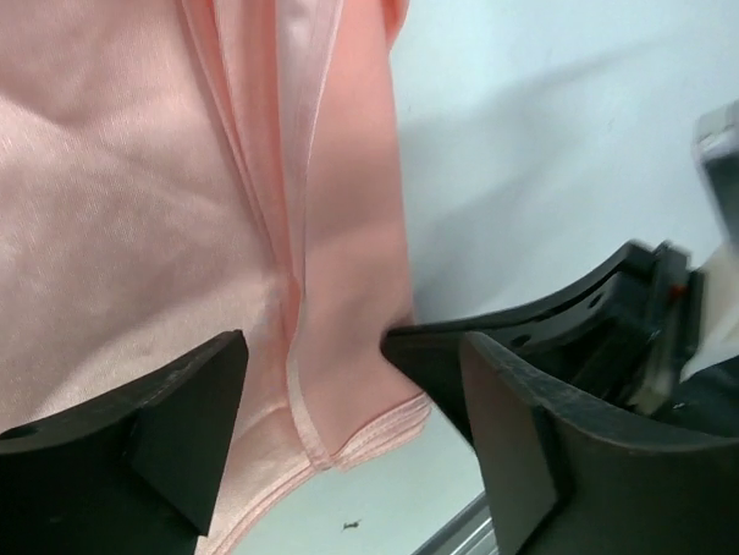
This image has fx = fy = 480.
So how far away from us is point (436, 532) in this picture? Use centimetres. About 33.4 cm.
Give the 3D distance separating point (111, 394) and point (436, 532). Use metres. Around 0.303 m.
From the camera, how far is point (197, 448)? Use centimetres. Looks like 11.1 cm.
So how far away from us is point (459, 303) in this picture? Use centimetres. The depth is 26.7 cm.
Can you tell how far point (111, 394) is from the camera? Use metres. The camera is 0.095 m from point (111, 394).
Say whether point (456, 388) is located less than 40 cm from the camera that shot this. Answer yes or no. yes
